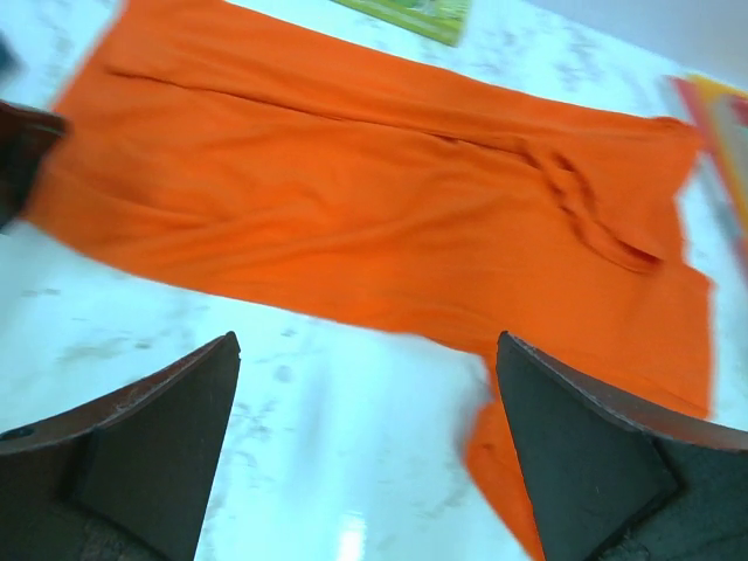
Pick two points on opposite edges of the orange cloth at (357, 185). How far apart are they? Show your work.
Real span ~ 57.3 cm
Endpoints: (58, 107), (701, 275)
Apparent span = sqrt((701 - 58)**2 + (275 - 107)**2) = 665 px
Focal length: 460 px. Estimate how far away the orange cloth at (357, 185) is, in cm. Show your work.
Distance = focal length * real span / apparent span = 460 * 57.3 / 665 = 39.6 cm
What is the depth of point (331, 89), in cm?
42.5
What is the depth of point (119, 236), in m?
0.320
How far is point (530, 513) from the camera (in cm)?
31.4
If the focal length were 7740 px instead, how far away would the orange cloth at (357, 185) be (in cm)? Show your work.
Distance = focal length * real span / apparent span = 7740 * 57.3 / 665 = 666.9 cm
